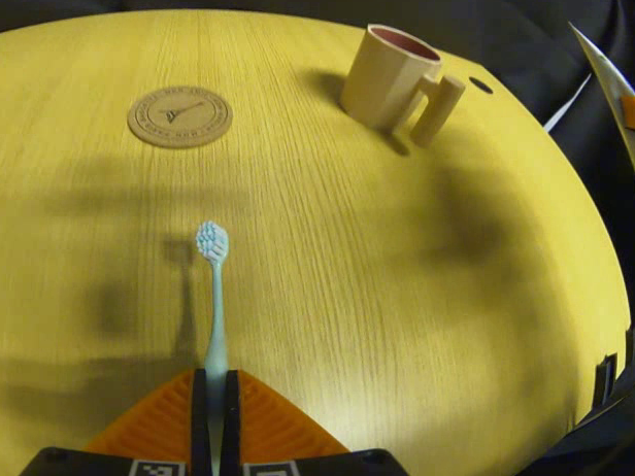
Prompt: Estimate how far from the lens the spot at pixel (x=354, y=265) is.
[A] 101.5 cm
[B] 22.8 cm
[C] 48.1 cm
[D] 10.8 cm
Response: B

Prompt: Give me the depth of the spot at pixel (x=169, y=330).
[A] 16.2 cm
[B] 8.0 cm
[C] 32.8 cm
Response: A

Prompt: From the camera's point of view, which is nearer: the spot at pixel (x=448, y=443) or the spot at pixel (x=426, y=30)?
[A] the spot at pixel (x=448, y=443)
[B] the spot at pixel (x=426, y=30)
Response: A

Prompt: Let me know the depth of the spot at pixel (x=477, y=86).
[A] 51.5 cm
[B] 95.8 cm
Response: A

